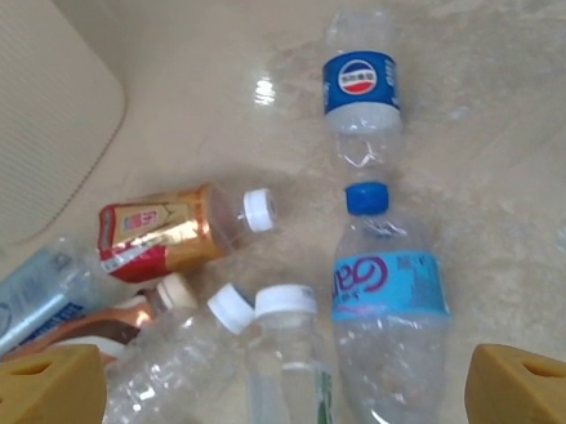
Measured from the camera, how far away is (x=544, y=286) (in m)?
0.33

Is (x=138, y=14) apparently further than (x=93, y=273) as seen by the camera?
Yes

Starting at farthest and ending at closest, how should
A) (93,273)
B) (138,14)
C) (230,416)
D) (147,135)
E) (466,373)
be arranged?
(138,14)
(147,135)
(93,273)
(230,416)
(466,373)

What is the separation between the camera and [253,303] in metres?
0.35

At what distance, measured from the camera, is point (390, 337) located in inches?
11.95

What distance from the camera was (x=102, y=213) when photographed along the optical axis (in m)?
0.39

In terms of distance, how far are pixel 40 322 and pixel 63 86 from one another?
190mm

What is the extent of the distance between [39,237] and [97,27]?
0.25 m

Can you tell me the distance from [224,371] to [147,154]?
21.4 cm

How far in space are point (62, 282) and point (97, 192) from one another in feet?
0.37

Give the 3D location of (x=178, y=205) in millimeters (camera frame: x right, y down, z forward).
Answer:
(-75, -5, 365)

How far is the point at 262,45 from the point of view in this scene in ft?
1.56

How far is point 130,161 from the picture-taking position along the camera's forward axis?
471 millimetres

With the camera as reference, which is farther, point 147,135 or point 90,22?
point 90,22

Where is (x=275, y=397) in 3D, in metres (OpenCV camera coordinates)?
(-0.005, 0.112, 0.313)

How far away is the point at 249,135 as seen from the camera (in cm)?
44.0

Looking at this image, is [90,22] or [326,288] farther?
[90,22]

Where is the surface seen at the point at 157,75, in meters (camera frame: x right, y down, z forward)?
(-0.126, -0.137, 0.502)

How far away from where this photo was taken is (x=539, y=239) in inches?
13.22

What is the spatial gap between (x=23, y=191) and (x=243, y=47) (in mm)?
237

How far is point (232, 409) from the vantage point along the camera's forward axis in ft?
1.18

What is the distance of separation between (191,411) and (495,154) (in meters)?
0.28

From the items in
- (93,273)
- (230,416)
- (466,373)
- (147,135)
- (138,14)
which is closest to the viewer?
(466,373)
